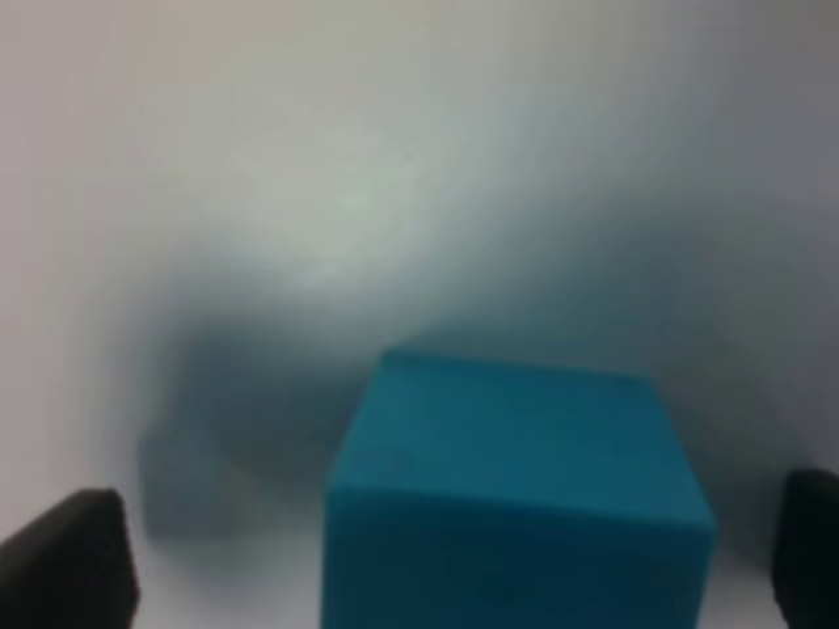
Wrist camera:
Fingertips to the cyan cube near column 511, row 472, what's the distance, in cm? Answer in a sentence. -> From the end effector fingertips to the cyan cube near column 511, row 472 it is 3.0 cm.
